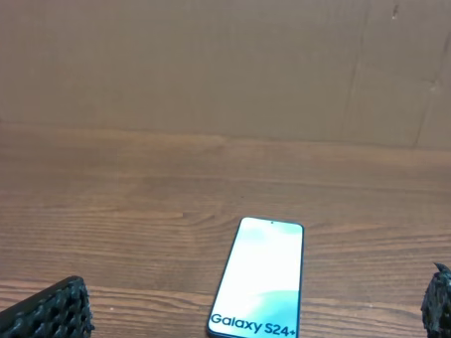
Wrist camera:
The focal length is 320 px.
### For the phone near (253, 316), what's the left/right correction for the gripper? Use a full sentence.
Relative to the jaws, the side-to-side position of the phone is 0.6 cm right.

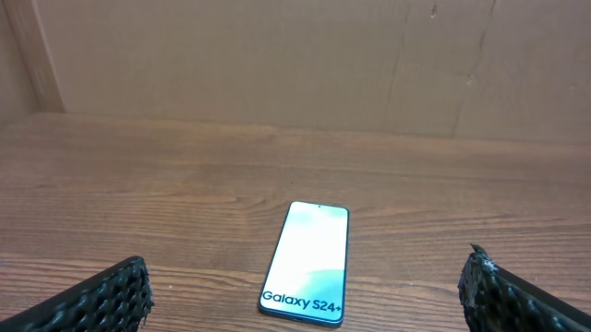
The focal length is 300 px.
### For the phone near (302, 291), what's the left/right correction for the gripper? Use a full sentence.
Relative to the jaws, the side-to-side position of the phone is 0.6 cm right.

